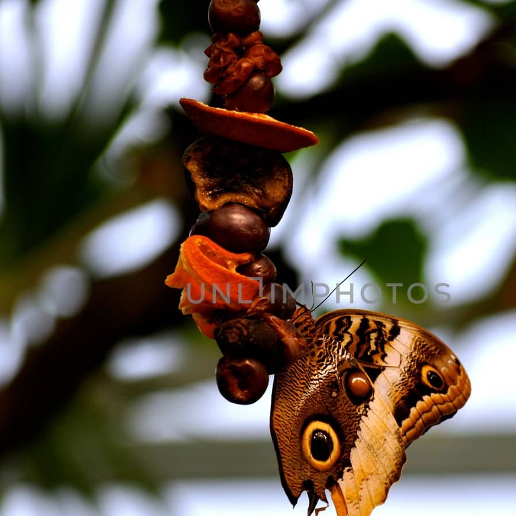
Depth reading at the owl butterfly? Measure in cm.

The camera depth at the owl butterfly is 53.5 cm.

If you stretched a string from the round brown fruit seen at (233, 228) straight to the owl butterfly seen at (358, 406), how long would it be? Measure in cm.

The distance from the round brown fruit seen at (233, 228) to the owl butterfly seen at (358, 406) is 8.1 cm.

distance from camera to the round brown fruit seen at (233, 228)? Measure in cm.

The depth of the round brown fruit seen at (233, 228) is 53.3 cm.

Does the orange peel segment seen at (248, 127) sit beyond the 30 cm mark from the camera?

Yep.

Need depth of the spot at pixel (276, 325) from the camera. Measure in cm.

The spot at pixel (276, 325) appears at a camera distance of 52.7 cm.

